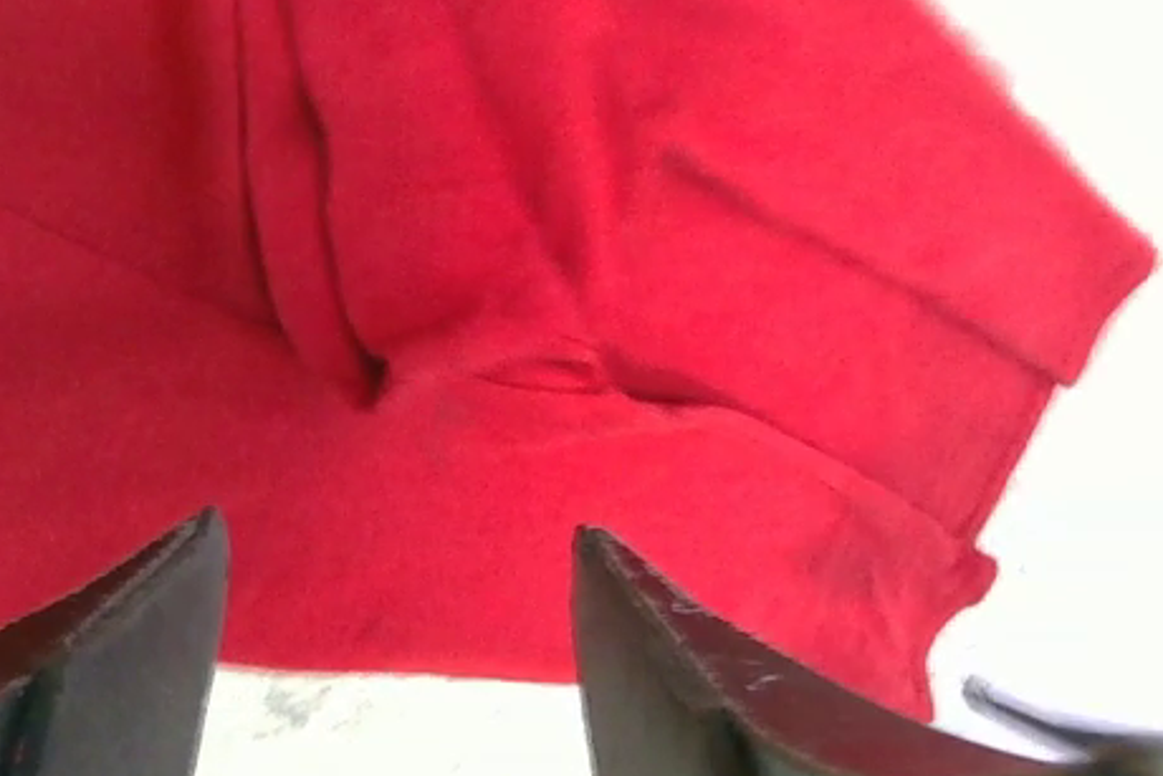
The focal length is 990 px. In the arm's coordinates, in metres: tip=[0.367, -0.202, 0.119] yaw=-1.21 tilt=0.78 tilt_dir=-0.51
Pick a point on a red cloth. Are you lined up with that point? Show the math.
Red cloth: pixel (426, 193)
Spot straight below the gripper: (143, 360)
Error right in the picture: about 0.076 m
Error up in the picture: about 0.029 m
Picture right, in the arm's axes = (cos(yaw), sin(yaw)) = (cos(-1.21), sin(-1.21)) = (0.353, -0.936)
Picture up, in the arm's axes = (-sin(yaw), cos(yaw)) = (0.936, 0.353)
Move = error right * picture right + error up * picture up = 0.076 * (0.353, -0.936) + 0.029 * (0.936, 0.353) = (0.054, -0.061) m
New position = tip + move = (0.367, -0.202) + (0.054, -0.061) = (0.421, -0.263) m
Length of the move = sqrt(0.054^2 + (-0.061)^2) = 0.081 m
Lined up (within 0.02 m)? 0.081 >= 0.02, so no
